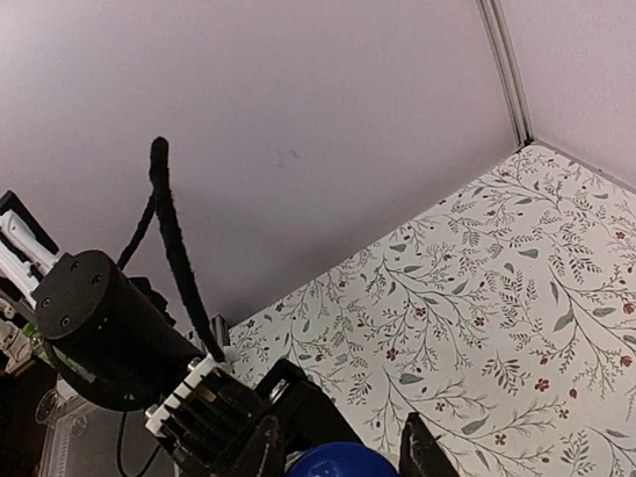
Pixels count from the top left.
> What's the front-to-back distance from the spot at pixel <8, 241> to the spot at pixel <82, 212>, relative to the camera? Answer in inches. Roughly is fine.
11 in behind.
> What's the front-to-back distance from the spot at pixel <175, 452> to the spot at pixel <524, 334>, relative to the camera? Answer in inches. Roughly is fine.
13 in behind.
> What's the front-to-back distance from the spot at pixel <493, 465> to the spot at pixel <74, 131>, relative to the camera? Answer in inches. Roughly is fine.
7 in behind.
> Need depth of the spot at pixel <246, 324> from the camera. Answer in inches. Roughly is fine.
Around 28 in.
